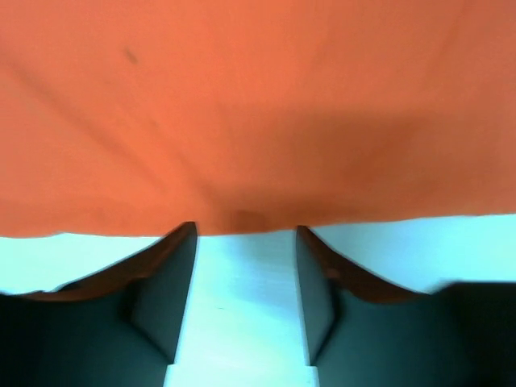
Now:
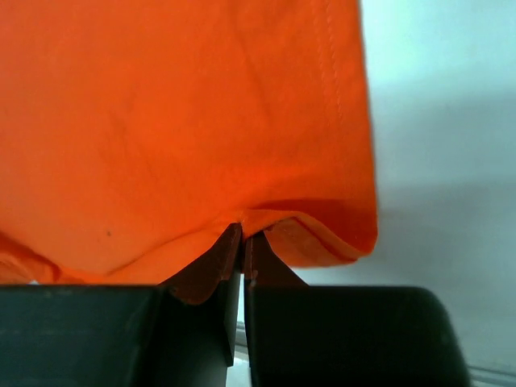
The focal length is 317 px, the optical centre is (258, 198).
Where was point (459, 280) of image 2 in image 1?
out of view
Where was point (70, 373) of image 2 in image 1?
on the gripper
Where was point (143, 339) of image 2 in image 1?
on the gripper
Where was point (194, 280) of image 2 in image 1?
on the gripper
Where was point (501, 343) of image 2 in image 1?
out of view
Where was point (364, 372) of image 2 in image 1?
on the gripper
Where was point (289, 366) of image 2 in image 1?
on the gripper
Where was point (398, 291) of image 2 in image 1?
on the gripper
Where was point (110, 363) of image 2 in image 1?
on the gripper
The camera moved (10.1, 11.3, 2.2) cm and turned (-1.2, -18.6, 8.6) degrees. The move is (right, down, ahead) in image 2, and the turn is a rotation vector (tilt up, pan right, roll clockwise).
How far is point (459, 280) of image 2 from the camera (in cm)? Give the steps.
Match in image 1: out of view, so can't triangulate
Depth by eye: about 16.3 cm
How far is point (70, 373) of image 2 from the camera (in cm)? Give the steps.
Match in image 1: it moves with the camera, so can't triangulate
Depth by eye: about 3.0 cm
